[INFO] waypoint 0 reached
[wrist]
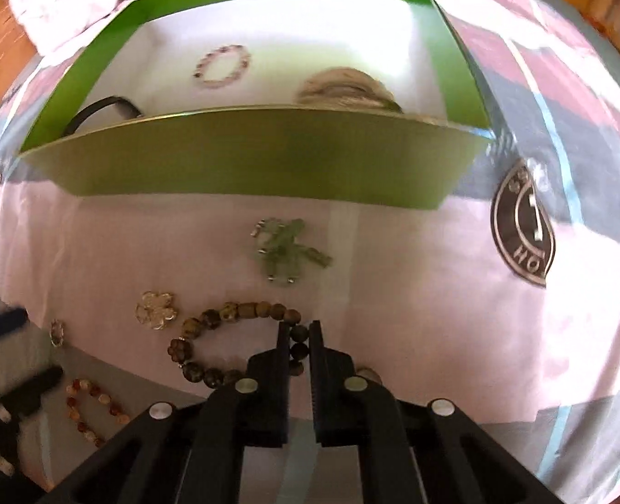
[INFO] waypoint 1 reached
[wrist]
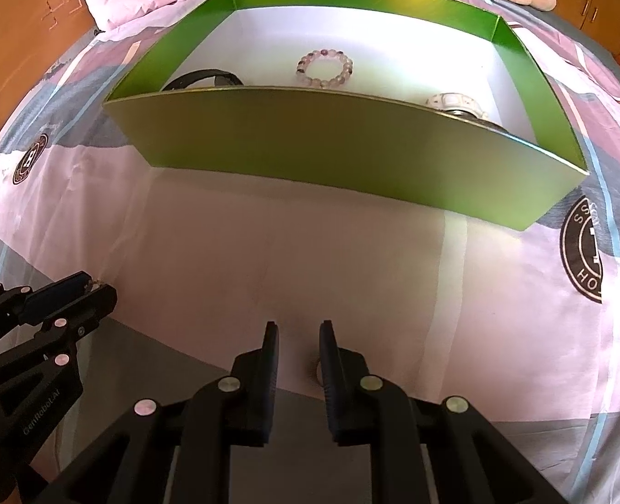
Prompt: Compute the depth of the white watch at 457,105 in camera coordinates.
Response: 0.140 meters

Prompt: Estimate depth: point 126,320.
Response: 0.145 meters

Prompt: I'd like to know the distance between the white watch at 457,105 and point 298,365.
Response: 0.176 meters

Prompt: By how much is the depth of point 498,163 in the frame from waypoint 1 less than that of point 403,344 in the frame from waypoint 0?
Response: 0.027 meters

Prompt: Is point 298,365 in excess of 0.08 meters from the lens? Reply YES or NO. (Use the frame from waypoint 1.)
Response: YES

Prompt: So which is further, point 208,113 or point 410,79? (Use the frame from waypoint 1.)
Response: point 410,79

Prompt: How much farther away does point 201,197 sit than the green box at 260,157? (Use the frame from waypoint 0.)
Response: 0.040 meters

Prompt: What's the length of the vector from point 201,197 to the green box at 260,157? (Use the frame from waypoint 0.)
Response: 0.060 meters

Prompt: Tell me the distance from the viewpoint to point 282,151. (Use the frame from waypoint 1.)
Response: 0.144 meters

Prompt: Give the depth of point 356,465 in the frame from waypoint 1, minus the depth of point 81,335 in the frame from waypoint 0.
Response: -0.028 meters

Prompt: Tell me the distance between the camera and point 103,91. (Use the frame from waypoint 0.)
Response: 0.174 meters

